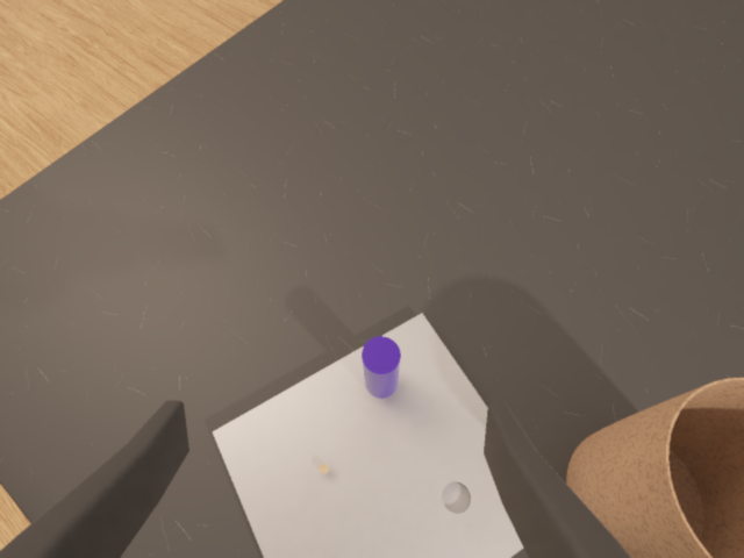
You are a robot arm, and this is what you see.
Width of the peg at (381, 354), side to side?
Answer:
roughly 1.0 inches
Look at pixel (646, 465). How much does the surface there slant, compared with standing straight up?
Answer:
roughly 0°
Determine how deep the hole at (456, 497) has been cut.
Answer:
roughly 0.3 inches
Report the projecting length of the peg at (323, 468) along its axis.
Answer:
roughly 0.3 inches
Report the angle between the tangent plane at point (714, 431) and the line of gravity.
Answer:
roughly 1°
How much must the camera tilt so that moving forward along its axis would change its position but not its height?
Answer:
roughly 63°
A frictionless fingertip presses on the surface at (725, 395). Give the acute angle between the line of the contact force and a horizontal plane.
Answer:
roughly 0°
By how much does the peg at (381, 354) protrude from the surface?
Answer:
roughly 2.7 inches
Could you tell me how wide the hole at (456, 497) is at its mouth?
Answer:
roughly 0.8 inches
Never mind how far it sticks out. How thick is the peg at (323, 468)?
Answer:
roughly 0.2 inches
